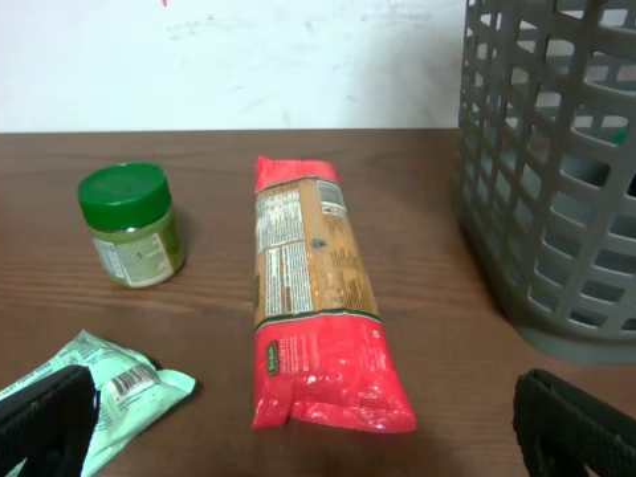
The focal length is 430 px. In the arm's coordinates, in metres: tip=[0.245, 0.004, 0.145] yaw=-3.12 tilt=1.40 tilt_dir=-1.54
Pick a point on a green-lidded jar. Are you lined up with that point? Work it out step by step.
Green-lidded jar: pixel (122, 194)
Spot straight below the gripper: below the picture
Error right in the picture ≈ -0.135 m
Error up in the picture ≈ 0.217 m
Picture right, in the arm's axes = (cos(yaw), sin(yaw)) = (cos(-3.12), sin(-3.12)) = (-1.000, -0.022)
Picture up, in the arm's axes = (-sin(yaw), cos(yaw)) = (0.022, -1.000)
Move = error right × picture right + error up × picture up = -0.135 × (-1.000, -0.022) + 0.217 × (0.022, -1.000) = (0.140, -0.214) m
New position = tip + move = (0.245, 0.004) + (0.140, -0.214) = (0.385, -0.210) m
Distance to move = √(0.140² + (-0.214)²) = 0.256 m
Lined up (within 0.02 m)? 0.256 ≥ 0.02, so no
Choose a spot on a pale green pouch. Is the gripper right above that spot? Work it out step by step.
Pale green pouch: pixel (139, 390)
Spot straight below the gripper: below the picture
Error right in the picture ≈ -0.094 m
Error up in the picture ≈ 0.086 m
Picture right, in the arm's axes = (cos(yaw), sin(yaw)) = (cos(-3.12), sin(-3.12)) = (-1.000, -0.022)
Picture up, in the arm's axes = (-sin(yaw), cos(yaw)) = (0.022, -1.000)
Move = error right × picture right + error up × picture up = -0.094 × (-1.000, -0.022) + 0.086 × (0.022, -1.000) = (0.096, -0.084) m
New position = tip + move = (0.245, 0.004) + (0.096, -0.084) = (0.341, -0.080) m
Distance to move = √(0.096² + (-0.084)²) = 0.128 m
Lined up (within 0.02 m)? 0.128 ≥ 0.02, so no
